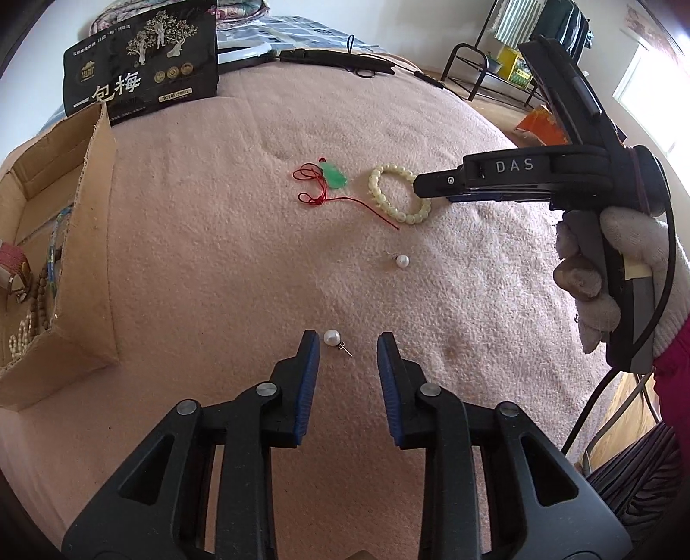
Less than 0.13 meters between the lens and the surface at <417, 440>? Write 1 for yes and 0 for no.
1
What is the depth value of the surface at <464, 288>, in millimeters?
178 millimeters.
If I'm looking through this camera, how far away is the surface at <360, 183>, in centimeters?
The surface at <360, 183> sits about 20.8 centimeters away.
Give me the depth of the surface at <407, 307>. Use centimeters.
It's about 16.1 centimeters away.
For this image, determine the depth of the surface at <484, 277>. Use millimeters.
It's 187 millimeters away.
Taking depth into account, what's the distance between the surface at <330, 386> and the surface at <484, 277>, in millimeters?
About 140 millimeters, straight-line.
